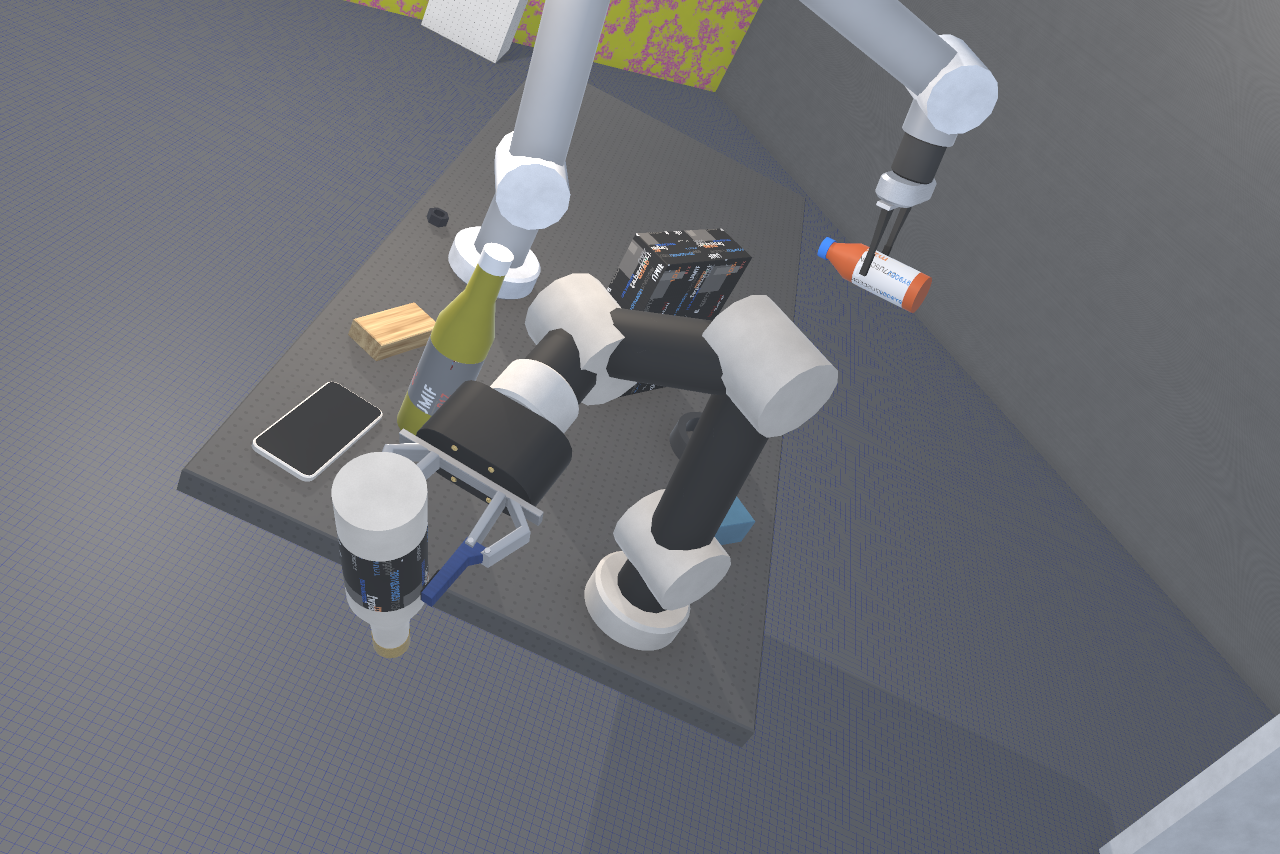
Query: Please give distance of the block at (392, 331) from the bottle at (383, 543).
Result: Around 566 mm, point to point.
Query: I'd like the distance from the camera to the block at (392, 331).
Result: Close to 1212 mm.
Query: What's the distance from my viewpoint to the bottle at (383, 543)?
Result: The camera is 688 mm from the bottle at (383, 543).
Query: Which is nearer to the camera, would you say: the point at (760, 437) or the point at (407, 342)?
Result: The point at (760, 437) is nearer.
Query: From where the camera sits, does the point at (295, 86) lie nearer than the point at (567, 223)? Reply YES or NO.
Result: NO
